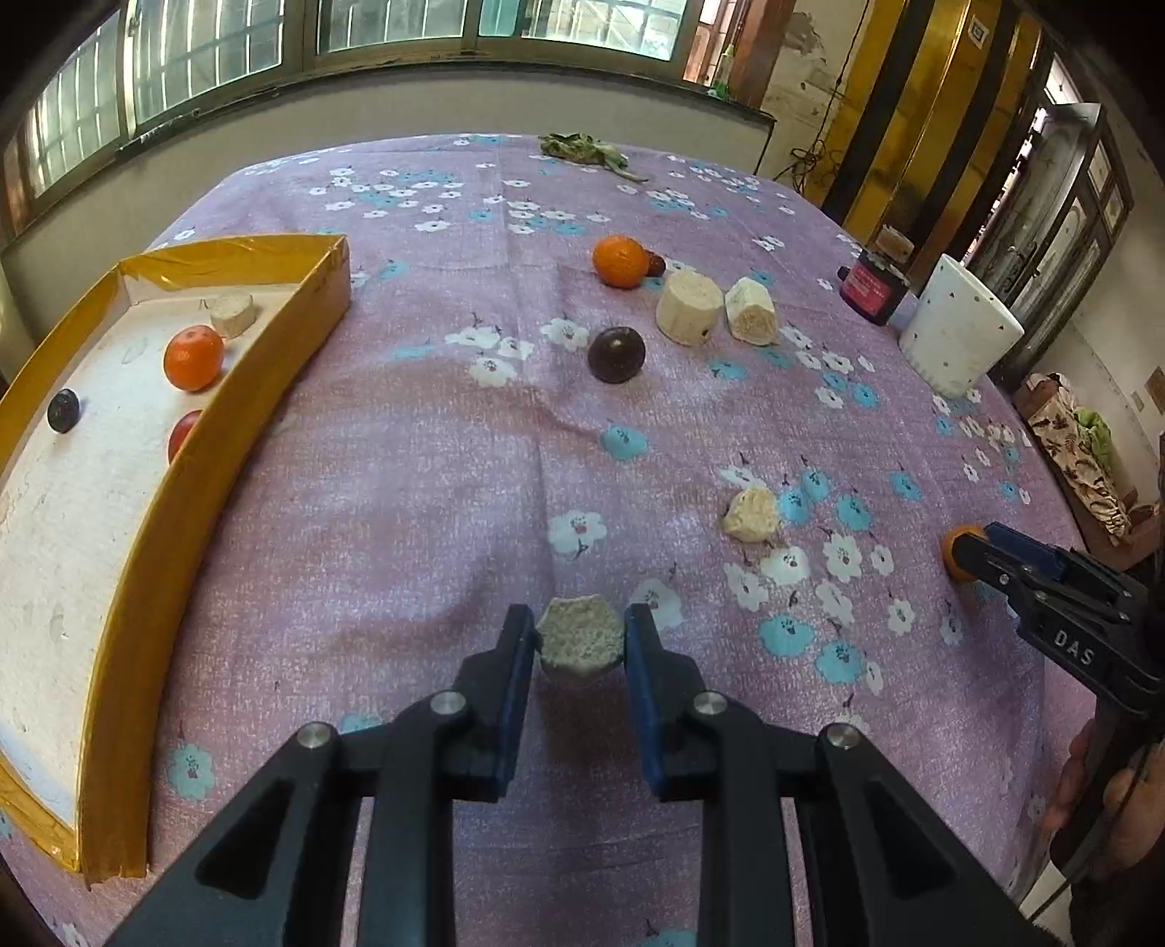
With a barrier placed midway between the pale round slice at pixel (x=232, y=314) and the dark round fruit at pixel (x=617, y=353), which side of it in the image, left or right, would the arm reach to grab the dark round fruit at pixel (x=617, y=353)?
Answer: Right.
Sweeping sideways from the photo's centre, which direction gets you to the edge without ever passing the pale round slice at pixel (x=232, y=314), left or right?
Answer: Right.
